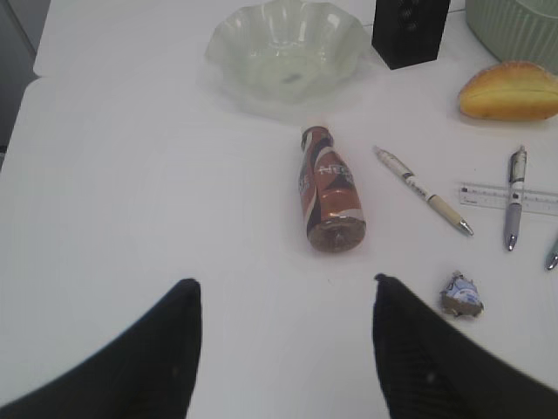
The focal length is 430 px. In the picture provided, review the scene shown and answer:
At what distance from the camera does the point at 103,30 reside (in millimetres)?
714

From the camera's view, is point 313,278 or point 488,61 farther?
point 488,61

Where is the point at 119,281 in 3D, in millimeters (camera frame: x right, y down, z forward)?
(-158, 84, 422)

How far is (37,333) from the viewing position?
0.395m

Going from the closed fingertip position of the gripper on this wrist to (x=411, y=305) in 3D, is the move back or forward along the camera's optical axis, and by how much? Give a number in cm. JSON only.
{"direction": "back", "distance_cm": 2.1}

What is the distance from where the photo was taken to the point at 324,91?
1.919ft

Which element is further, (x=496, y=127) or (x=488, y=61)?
(x=488, y=61)

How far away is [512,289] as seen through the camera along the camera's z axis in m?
0.397

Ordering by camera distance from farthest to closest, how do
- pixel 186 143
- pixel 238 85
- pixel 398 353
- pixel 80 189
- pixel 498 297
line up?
pixel 238 85
pixel 186 143
pixel 80 189
pixel 498 297
pixel 398 353

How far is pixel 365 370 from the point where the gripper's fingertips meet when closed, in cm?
27.3

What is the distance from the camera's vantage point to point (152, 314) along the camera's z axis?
0.096m

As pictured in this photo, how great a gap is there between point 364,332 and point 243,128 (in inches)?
11.52

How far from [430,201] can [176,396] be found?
40.4cm

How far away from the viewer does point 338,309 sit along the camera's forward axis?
0.392m

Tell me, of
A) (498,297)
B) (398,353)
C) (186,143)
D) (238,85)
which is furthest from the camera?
(238,85)

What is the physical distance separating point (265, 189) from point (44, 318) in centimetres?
25.0

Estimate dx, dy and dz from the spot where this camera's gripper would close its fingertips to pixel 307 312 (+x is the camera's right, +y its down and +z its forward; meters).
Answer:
(0.023, 0.074, 0.272)

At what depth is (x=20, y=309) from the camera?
16.13 inches

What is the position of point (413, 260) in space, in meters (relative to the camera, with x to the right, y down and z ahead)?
(0.130, 0.063, 0.420)

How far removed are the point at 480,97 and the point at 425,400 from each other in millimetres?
494

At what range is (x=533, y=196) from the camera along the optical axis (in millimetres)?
451

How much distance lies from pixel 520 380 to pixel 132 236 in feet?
1.412

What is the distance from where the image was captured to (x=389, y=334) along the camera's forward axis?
103 mm

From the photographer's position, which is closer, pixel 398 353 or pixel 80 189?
pixel 398 353

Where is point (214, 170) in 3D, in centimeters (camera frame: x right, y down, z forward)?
(-7.8, -3.0, 50.7)

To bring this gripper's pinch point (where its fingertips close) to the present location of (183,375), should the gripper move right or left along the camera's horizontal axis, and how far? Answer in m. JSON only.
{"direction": "left", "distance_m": 0.025}

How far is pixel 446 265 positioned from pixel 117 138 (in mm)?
416
